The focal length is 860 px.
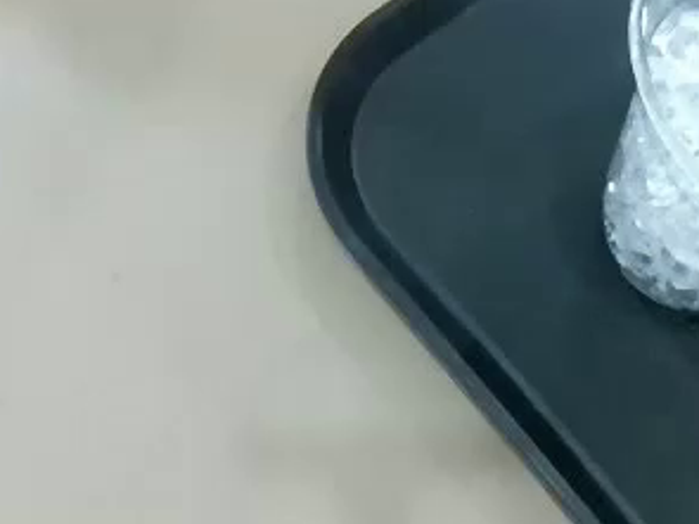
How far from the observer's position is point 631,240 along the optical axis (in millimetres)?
248

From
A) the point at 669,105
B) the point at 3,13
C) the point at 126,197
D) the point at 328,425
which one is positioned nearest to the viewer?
the point at 669,105

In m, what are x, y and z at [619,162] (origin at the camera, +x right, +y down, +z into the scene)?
(0.077, -0.030, 0.239)

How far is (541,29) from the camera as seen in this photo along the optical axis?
298 millimetres

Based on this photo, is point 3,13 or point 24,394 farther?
point 3,13

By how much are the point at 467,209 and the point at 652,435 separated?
9.3 cm

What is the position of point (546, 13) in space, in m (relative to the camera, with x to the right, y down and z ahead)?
(0.071, -0.092, 0.300)

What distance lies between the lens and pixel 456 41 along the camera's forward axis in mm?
298

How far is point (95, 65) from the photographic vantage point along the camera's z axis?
1.006ft

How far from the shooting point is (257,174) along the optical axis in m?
0.289

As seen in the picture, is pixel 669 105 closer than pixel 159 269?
Yes

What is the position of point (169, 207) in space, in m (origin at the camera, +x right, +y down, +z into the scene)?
(-0.061, -0.019, 0.287)

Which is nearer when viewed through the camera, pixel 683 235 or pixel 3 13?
pixel 683 235

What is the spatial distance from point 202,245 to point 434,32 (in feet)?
0.364

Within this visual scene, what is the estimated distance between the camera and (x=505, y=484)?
25.4 cm

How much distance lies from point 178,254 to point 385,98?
0.288 feet

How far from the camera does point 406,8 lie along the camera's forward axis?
28.8 cm

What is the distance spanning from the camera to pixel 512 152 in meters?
0.284

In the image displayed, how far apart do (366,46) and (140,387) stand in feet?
0.445

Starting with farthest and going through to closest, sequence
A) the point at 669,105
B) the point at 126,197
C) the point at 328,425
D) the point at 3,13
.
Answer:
1. the point at 3,13
2. the point at 126,197
3. the point at 328,425
4. the point at 669,105

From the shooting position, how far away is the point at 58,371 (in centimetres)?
27.3

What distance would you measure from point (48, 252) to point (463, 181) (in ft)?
0.469

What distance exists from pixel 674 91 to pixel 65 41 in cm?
22.3
